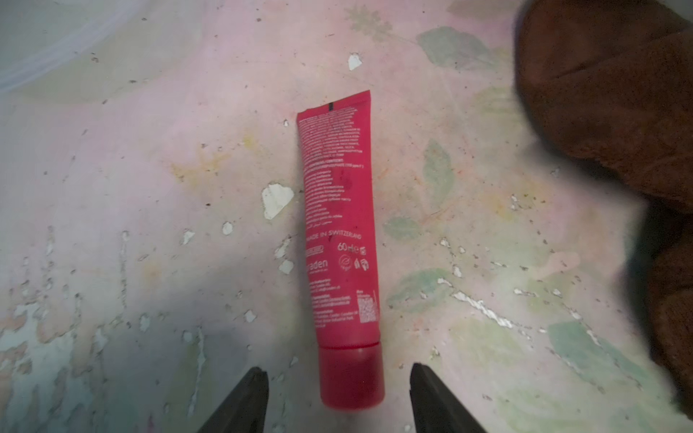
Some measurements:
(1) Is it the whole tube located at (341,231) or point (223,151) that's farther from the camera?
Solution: I'd go with point (223,151).
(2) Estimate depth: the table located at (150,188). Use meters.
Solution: 0.141 metres.
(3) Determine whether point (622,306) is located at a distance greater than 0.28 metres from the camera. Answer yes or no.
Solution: No.
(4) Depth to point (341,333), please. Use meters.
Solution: Roughly 0.101 metres from the viewpoint.
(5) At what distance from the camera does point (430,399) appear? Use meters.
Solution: Roughly 0.074 metres.
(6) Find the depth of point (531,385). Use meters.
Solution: About 0.116 metres from the camera.
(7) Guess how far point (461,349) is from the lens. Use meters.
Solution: Point (461,349) sits about 0.120 metres away.
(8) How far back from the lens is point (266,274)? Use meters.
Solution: Approximately 0.129 metres.
